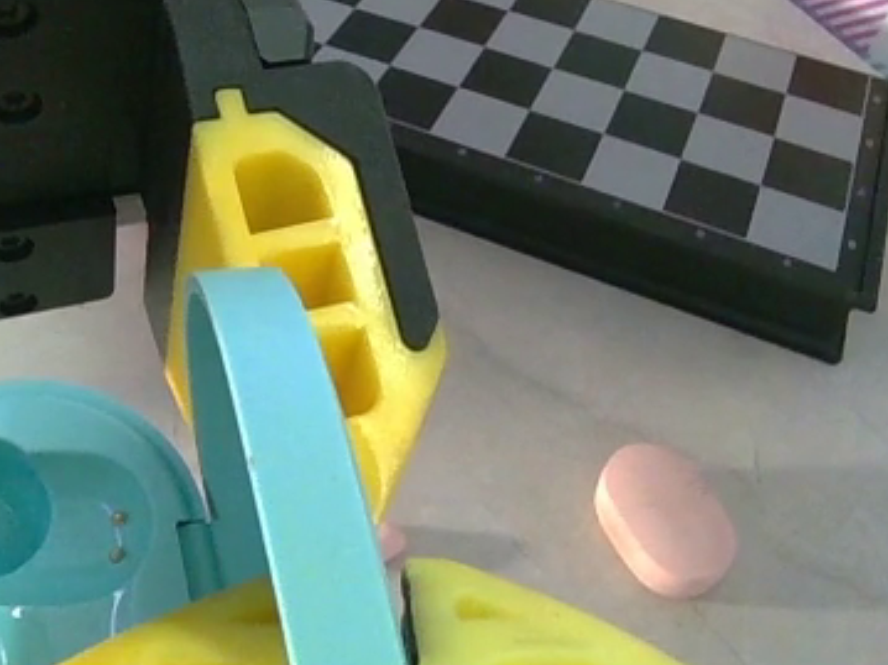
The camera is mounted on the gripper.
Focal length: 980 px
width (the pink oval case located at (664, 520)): 0.045m
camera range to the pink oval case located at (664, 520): 0.369m
